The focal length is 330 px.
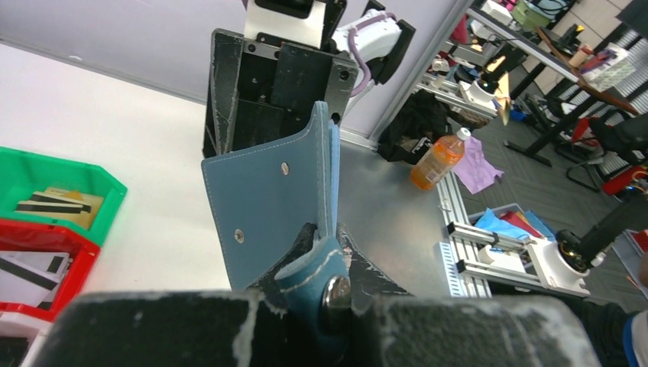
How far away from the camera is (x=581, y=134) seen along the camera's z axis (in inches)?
153.67

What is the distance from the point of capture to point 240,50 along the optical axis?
9.09 inches

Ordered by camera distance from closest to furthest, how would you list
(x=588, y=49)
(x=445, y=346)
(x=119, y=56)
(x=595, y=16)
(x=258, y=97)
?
1. (x=445, y=346)
2. (x=258, y=97)
3. (x=119, y=56)
4. (x=588, y=49)
5. (x=595, y=16)

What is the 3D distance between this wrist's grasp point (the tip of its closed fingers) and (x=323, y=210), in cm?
1.7

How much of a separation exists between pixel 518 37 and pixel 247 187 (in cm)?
97.5

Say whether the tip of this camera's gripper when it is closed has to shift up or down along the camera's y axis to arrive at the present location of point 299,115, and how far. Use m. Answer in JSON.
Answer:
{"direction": "up", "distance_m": 0.074}

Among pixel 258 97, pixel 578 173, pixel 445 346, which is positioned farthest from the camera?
pixel 578 173

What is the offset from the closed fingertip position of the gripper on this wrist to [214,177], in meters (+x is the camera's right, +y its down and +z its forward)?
(-0.072, -0.023, 0.063)

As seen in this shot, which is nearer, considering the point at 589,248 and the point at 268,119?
the point at 268,119

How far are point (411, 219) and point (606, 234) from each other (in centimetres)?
47.0

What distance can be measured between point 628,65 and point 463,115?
2187 millimetres

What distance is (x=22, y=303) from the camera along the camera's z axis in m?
0.445

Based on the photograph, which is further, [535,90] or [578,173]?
[535,90]

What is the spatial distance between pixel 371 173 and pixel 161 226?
54.1 centimetres

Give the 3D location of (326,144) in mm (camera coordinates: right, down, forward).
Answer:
(-1, -17, 141)

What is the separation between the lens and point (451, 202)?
97.9cm

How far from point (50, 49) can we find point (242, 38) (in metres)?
0.891

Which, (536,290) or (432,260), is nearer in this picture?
(432,260)

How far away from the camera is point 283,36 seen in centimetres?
25.2

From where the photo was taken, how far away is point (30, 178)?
549 millimetres

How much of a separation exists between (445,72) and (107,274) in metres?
1.306

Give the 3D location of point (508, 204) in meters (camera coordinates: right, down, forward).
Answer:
(1.375, 0.154, 2.522)

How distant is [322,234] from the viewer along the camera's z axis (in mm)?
124

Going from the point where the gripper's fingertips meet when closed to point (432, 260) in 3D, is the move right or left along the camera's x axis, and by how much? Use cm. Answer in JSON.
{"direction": "right", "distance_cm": 25.3}

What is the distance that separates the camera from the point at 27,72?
0.703 meters

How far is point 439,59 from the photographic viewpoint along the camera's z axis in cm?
132.2

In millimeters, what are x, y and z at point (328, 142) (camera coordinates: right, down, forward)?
(0, -18, 142)
